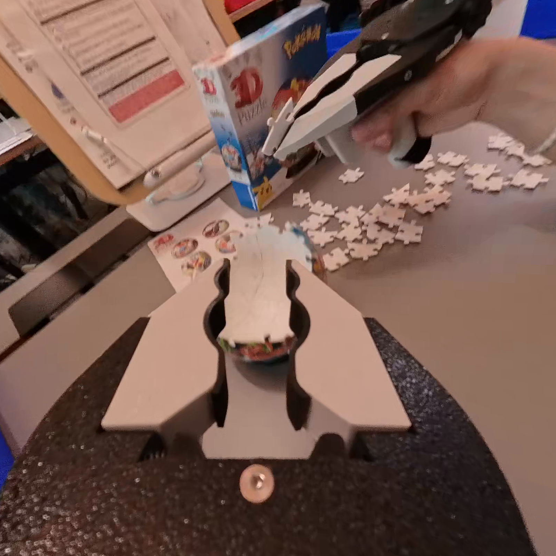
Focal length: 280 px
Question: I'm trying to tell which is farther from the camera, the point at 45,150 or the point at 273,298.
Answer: The point at 45,150 is further.

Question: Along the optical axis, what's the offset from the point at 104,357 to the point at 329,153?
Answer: Roughly 19.8 centimeters farther from the camera.

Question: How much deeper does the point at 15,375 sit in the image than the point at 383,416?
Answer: Looks like 27.1 centimeters.

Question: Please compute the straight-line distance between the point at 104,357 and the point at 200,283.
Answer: 4.5 centimeters

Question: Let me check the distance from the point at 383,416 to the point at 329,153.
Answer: About 25.6 centimeters apart.

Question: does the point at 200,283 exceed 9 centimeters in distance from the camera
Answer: yes

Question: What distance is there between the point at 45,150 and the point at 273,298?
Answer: Roughly 164.0 centimeters.

